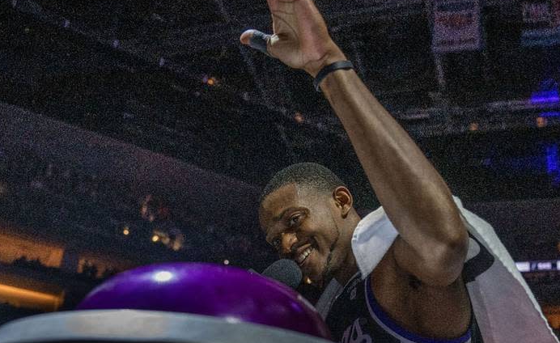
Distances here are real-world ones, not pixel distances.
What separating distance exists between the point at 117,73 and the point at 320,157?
448 centimetres

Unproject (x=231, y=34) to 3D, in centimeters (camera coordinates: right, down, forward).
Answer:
(-79, -220, 1157)

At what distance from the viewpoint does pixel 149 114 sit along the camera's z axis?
56.6ft

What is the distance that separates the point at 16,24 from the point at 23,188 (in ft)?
27.7

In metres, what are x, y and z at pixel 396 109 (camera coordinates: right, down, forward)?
(2.20, -1.16, 13.48)

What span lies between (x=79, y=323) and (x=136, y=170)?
23.3 m

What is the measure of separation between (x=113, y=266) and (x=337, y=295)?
76.3ft

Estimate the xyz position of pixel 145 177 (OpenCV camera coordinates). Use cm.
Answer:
(-445, 21, 2368)

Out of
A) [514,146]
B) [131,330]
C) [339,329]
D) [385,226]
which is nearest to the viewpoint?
[131,330]

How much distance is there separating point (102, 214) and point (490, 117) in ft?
41.3

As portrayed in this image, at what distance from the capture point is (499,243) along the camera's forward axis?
4.04 feet

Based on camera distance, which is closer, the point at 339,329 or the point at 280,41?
the point at 280,41

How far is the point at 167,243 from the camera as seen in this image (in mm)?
21979

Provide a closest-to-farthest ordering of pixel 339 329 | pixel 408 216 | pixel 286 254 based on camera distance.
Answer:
pixel 408 216, pixel 339 329, pixel 286 254

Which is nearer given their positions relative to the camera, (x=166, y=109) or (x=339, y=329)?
(x=339, y=329)

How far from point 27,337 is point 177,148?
18012 mm

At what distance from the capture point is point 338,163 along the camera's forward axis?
14485 millimetres

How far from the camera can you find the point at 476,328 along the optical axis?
156cm

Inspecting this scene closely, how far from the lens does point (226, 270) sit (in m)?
0.70

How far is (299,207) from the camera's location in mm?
1968

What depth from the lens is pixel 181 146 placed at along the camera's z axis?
18.1 meters

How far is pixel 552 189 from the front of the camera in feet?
60.3

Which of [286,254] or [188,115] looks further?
[188,115]
